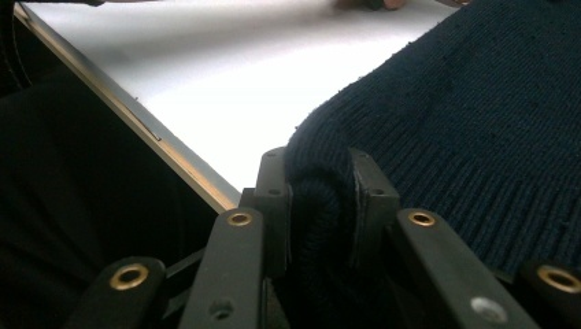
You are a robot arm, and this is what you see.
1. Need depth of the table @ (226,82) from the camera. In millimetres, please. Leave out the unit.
179
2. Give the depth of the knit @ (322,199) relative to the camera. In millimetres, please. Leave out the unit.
90
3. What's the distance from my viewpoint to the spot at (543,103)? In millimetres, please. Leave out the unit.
194
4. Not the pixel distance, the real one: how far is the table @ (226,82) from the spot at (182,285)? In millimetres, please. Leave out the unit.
137
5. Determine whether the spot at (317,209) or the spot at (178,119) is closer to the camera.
spot at (317,209)
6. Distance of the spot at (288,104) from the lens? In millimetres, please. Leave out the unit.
171
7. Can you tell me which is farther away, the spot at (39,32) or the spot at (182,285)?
spot at (39,32)
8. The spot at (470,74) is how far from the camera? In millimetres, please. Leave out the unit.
201
